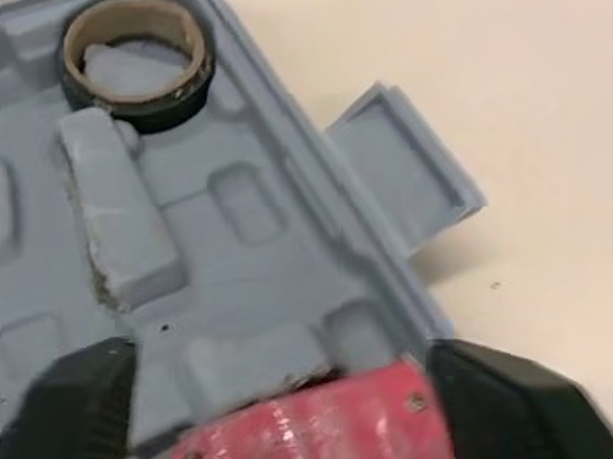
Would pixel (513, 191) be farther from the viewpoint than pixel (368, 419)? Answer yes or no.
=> Yes.
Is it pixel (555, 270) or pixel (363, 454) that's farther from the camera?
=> Pixel (555, 270).
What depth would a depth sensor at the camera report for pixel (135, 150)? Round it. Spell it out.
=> Seventeen centimetres.
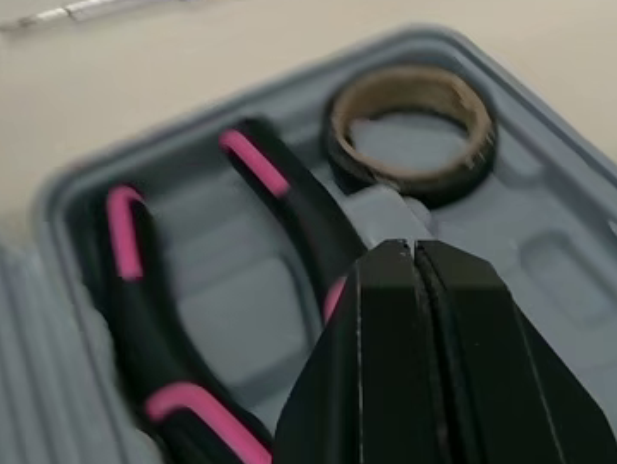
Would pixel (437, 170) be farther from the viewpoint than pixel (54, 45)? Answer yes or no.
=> No.
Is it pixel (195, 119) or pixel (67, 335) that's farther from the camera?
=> Pixel (195, 119).
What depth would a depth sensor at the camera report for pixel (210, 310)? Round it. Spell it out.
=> Fifteen centimetres.
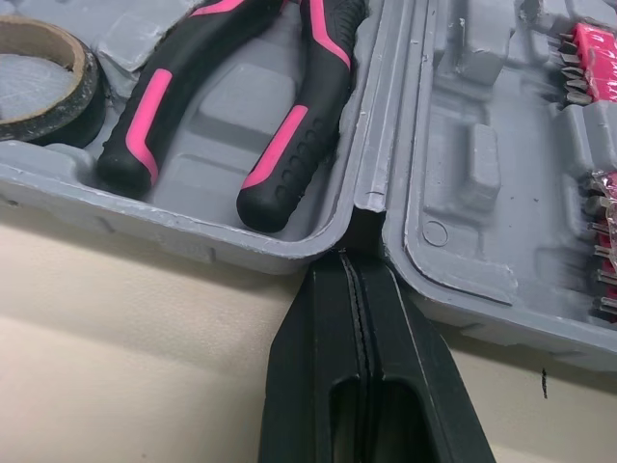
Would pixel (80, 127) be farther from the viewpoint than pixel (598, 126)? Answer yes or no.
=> No.
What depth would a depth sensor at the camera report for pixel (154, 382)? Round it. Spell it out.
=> Eight centimetres.
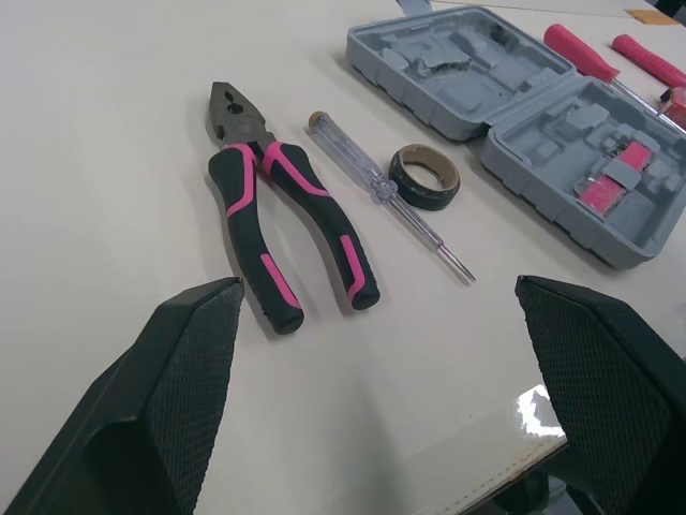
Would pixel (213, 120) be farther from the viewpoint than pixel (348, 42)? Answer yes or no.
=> No.
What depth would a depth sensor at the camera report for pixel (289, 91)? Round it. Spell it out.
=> Twenty-five centimetres.
